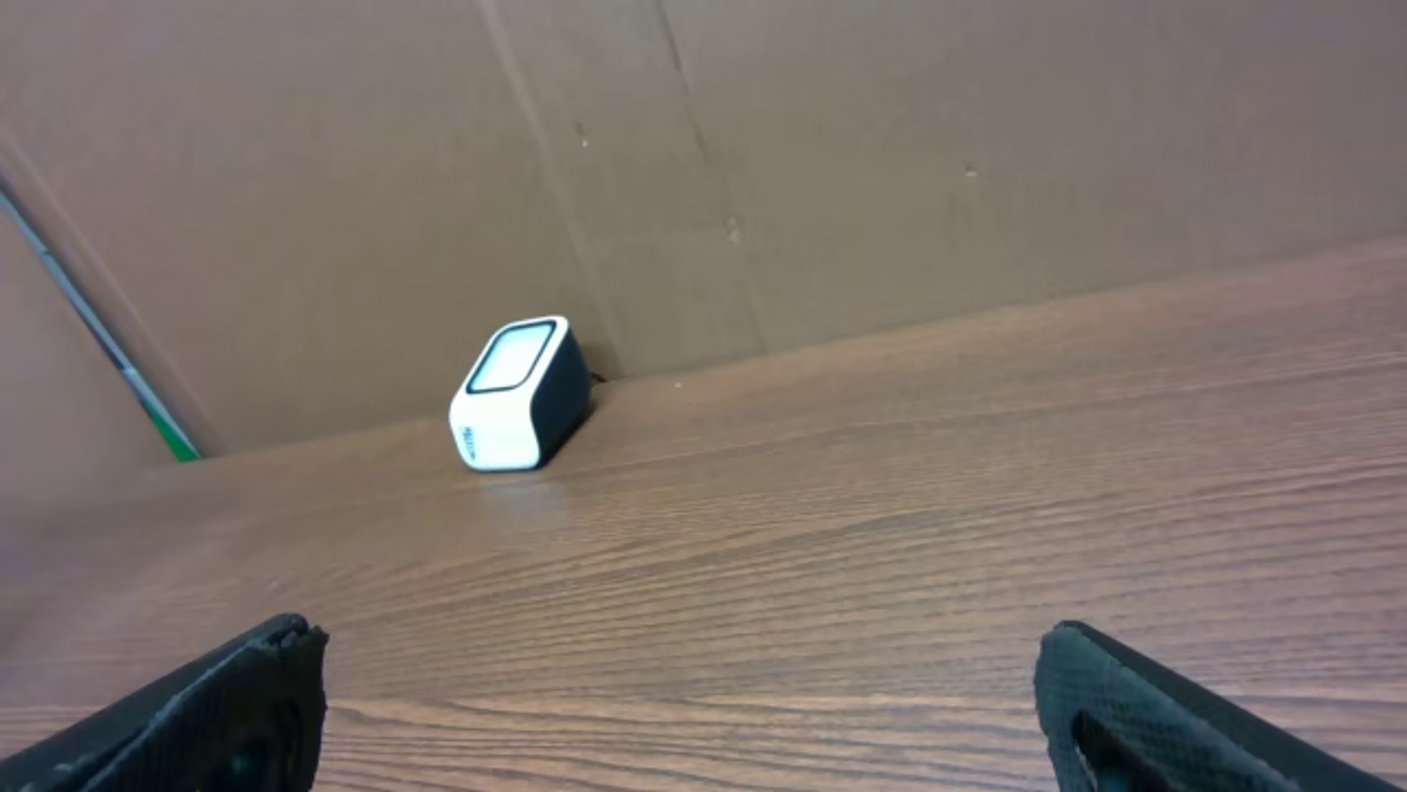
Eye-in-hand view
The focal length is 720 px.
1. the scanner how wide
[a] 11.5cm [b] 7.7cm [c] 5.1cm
[a]
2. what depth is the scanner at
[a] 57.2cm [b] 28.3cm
[a]
